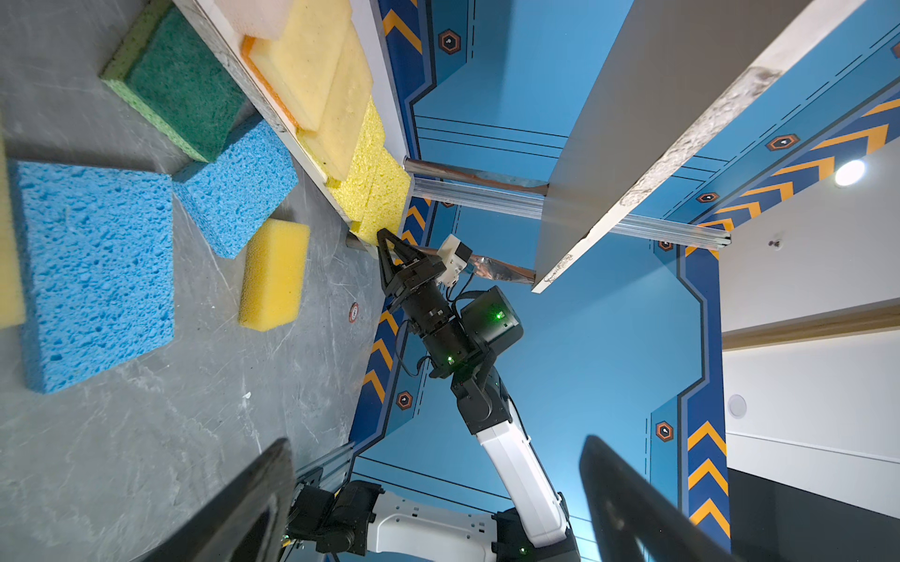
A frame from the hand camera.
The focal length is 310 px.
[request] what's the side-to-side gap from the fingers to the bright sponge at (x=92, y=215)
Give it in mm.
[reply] Roughly 198 millimetres left for the bright sponge at (x=92, y=215).
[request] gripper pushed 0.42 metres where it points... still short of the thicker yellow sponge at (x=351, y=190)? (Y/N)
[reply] N
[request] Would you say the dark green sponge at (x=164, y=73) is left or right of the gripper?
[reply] It's left for the dark green sponge at (x=164, y=73).
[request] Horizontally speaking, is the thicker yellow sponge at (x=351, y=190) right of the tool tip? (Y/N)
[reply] N
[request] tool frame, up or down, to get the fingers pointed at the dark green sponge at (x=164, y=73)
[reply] In gripper coordinates, the vertical direction toward the dark green sponge at (x=164, y=73) is up.
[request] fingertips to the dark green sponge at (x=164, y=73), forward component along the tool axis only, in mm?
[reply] 174 millimetres in the pointing direction.
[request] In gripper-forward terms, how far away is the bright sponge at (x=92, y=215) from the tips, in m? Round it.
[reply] Around 0.12 metres to go.
